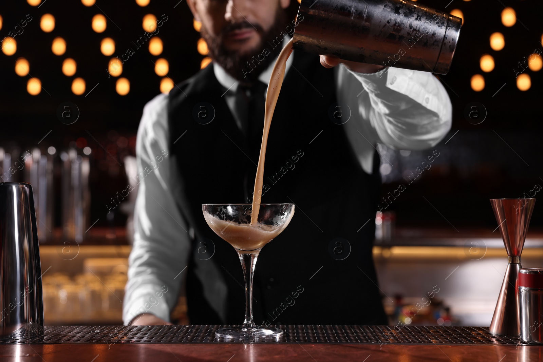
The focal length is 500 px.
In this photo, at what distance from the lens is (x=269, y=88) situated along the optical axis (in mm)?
1195

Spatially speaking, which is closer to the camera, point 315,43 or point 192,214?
point 315,43

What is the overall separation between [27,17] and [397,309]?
9.17 ft

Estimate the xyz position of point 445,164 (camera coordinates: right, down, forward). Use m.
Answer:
(1.29, -0.12, 3.74)

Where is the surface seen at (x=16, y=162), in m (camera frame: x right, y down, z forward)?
(-1.51, -0.11, 2.98)

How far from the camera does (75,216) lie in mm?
2967

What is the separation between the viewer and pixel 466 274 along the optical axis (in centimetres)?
331

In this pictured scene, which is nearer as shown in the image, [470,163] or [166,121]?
[166,121]

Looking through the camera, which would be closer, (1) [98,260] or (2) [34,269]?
(2) [34,269]

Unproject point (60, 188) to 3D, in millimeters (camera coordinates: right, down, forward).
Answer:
(-1503, 56, 3592)

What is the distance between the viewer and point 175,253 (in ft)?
5.80

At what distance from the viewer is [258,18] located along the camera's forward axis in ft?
6.30

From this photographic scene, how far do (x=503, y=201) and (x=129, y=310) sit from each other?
1037mm

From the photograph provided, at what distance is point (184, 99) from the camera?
6.38ft

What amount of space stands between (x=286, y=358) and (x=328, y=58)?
60cm

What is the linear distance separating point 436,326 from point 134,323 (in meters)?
0.73

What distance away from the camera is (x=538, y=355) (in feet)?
2.65

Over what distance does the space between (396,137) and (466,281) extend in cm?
209

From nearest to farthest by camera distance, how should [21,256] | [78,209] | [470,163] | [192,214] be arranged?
[21,256] < [192,214] < [78,209] < [470,163]

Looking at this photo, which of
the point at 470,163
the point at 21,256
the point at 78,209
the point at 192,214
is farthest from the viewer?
the point at 470,163

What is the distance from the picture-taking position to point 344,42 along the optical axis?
0.99m

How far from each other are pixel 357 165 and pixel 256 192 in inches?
28.6

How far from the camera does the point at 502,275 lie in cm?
325
